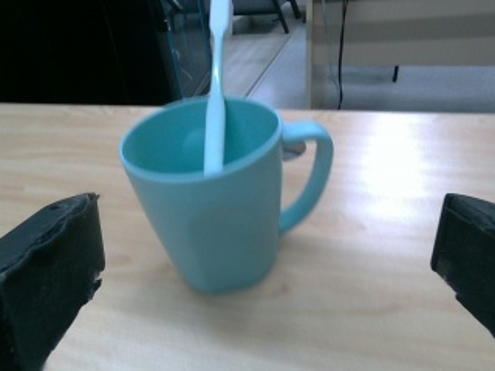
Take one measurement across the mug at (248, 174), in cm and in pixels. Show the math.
True size ≈ 10.6 cm
Opposite edges: (152, 223), (328, 135)
Size in the image = √((328 - 152)² + (223 - 135)²) = 197 px
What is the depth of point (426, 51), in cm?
121.6
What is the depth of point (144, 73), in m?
1.451
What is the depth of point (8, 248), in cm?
6.3
